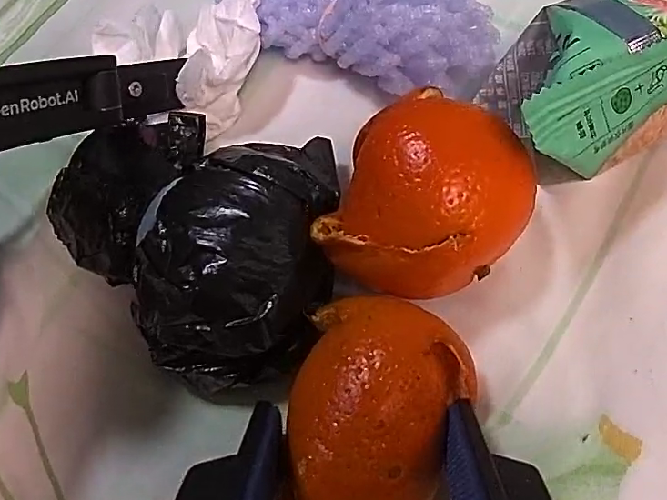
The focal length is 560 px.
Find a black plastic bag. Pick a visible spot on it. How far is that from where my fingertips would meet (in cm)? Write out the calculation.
Where the fingertips would meet: at (368, 427), depth ≈ 12.9 cm
Black plastic bag: at (230, 275), depth ≈ 12.9 cm
Forward = object depth - fingertip depth = 12.9 - 12.9 = 0.0 cm
Right of the fingertips ≈ -3.3 cm
Down from the fingertips ≈ -3.6 cm
Distance = √(forward² + right² + down²) = √(0.0² + (-3.3)² + (-3.6)²) = 4.9 cm
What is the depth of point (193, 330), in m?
0.132
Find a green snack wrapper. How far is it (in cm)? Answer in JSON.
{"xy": [604, 74], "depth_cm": 11.6}
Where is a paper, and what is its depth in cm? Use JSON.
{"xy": [220, 48], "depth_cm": 18.9}
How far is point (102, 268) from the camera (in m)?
0.161
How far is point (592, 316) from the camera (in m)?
0.139
